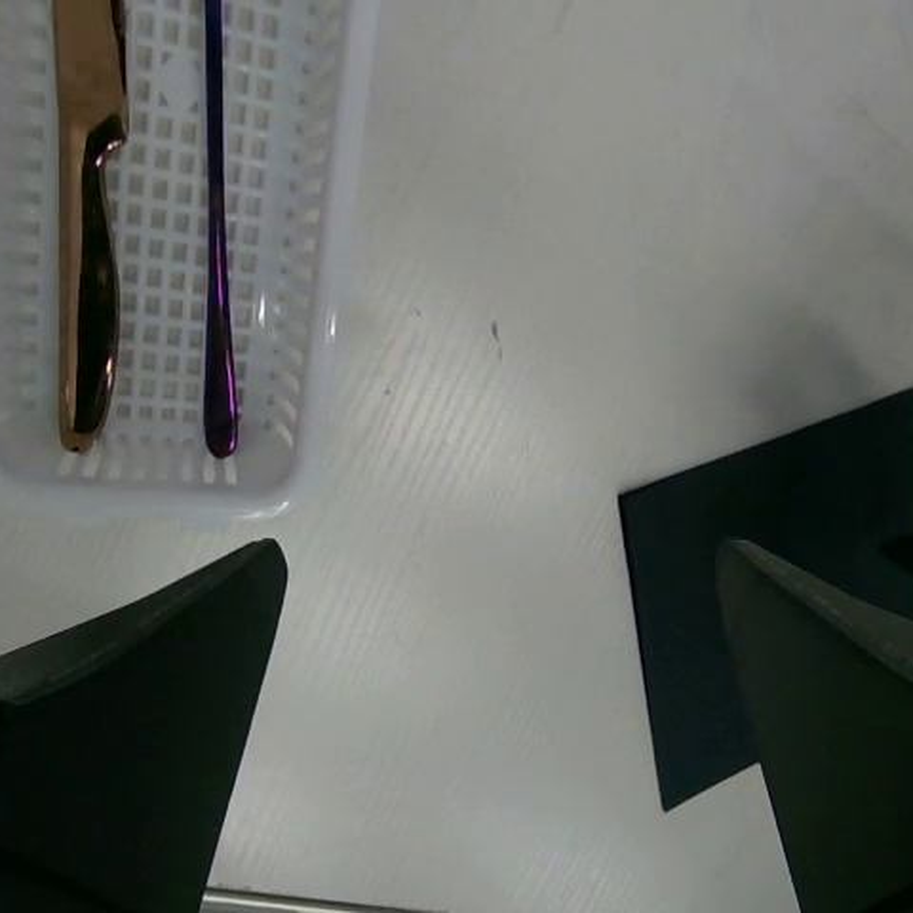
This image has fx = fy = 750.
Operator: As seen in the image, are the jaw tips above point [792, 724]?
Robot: yes
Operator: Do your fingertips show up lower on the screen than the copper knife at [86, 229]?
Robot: yes
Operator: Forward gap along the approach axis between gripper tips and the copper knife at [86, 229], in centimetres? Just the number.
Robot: 12.7
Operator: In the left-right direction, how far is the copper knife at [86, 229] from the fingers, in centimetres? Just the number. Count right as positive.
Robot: -13.3
